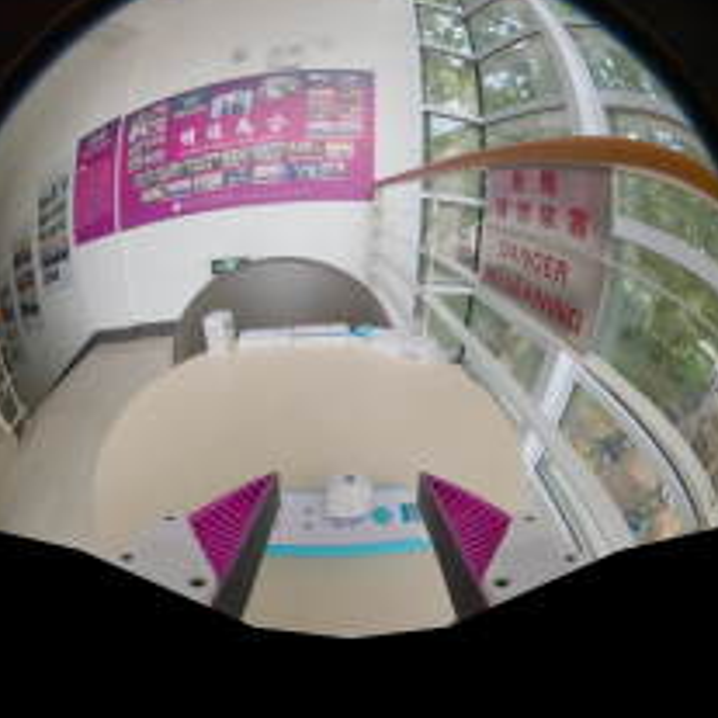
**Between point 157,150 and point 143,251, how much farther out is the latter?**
Point 143,251 is farther from the camera than point 157,150 by 0.44 metres.

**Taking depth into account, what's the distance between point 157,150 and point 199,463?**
distance from point 157,150 to point 199,463 is roughly 2.66 metres

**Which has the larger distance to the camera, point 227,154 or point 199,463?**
Comparing point 199,463 and point 227,154, the more distant object is point 227,154.

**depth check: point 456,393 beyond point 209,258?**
Nope.

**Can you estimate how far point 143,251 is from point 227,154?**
A string stretched from point 227,154 to point 143,251 would measure 1.10 metres.

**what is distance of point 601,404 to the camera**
Point 601,404 appears at a camera distance of 1.12 metres.

